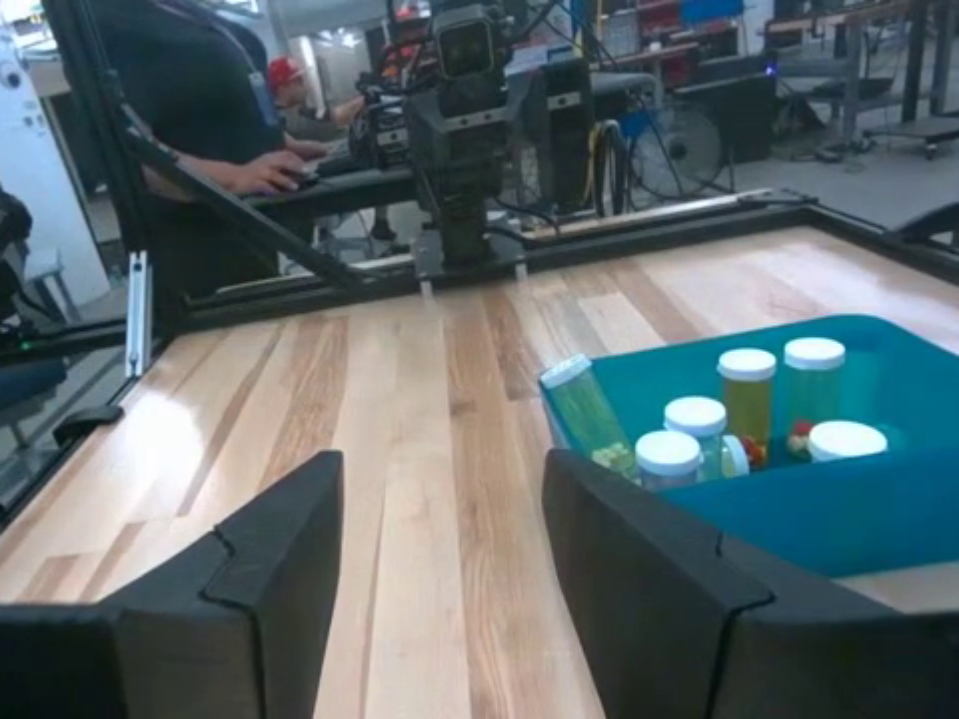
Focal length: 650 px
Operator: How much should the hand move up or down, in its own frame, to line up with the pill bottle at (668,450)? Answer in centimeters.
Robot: 7.7 centimeters down
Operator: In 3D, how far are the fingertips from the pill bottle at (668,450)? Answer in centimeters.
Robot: approx. 20.2 centimeters
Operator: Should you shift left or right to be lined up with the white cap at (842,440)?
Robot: right
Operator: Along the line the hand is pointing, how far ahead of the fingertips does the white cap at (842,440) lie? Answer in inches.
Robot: approx. 5.5 inches
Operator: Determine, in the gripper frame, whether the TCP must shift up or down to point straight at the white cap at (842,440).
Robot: down
